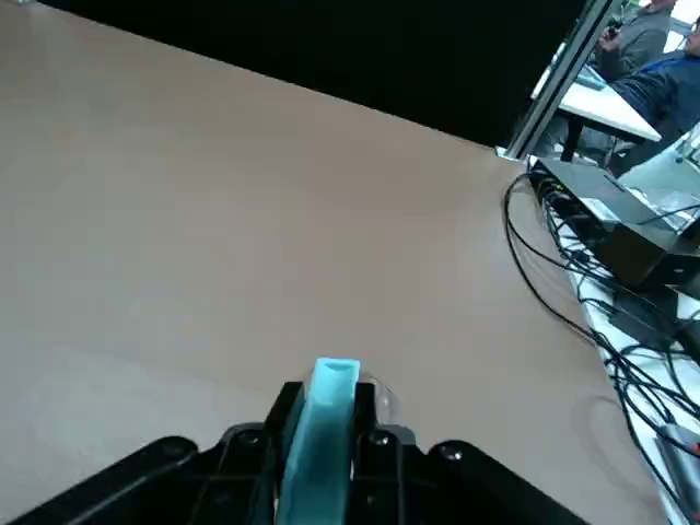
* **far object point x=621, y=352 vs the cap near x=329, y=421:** Point x=621, y=352
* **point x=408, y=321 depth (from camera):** 20.8 inches
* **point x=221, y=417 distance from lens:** 14.8 inches
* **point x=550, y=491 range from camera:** 16.4 inches
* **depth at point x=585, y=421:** 19.4 inches
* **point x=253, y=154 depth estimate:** 27.7 inches
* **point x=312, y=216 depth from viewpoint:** 24.7 inches
